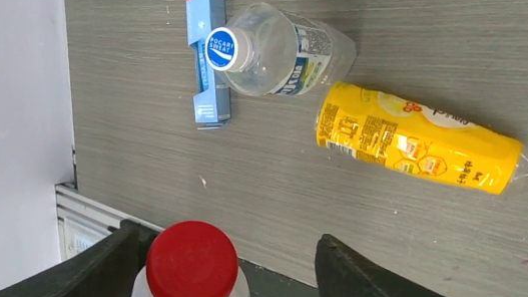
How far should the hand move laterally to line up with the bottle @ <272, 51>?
Right: 1.2 inches.
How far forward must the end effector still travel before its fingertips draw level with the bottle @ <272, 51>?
7.3 inches.
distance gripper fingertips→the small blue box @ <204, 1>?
15.9 inches.
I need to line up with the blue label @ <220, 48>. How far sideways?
Left: 0.2 inches.
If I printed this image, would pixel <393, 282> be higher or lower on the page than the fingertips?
Lower.
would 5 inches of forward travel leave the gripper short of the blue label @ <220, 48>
Yes.
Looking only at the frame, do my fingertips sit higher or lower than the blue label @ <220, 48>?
Lower.
